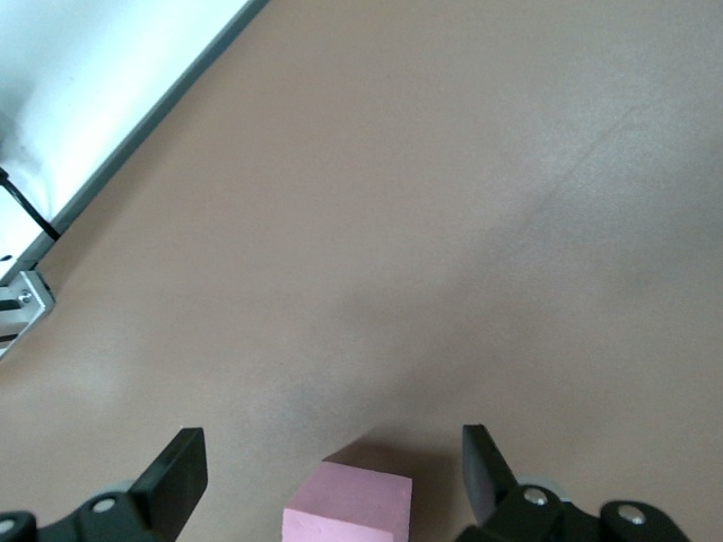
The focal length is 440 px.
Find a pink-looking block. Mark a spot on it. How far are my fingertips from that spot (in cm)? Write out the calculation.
Where the fingertips would meet: pixel (335, 431), depth ≈ 16.4 cm
Pink-looking block: pixel (345, 503), depth ≈ 25.0 cm
Ahead = object depth - fingertip depth = 25.0 - 16.4 = 8.6 cm
Right of the fingertips ≈ 0.0 cm
Down from the fingertips ≈ 7.2 cm
Total distance = sqrt(ahead^2 + right^2 + down^2) = sqrt(8.6^2 + 0.0^2 + 7.2^2) = 11.2 cm
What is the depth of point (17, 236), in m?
0.354
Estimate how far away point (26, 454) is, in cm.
37.6
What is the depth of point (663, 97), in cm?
23.5
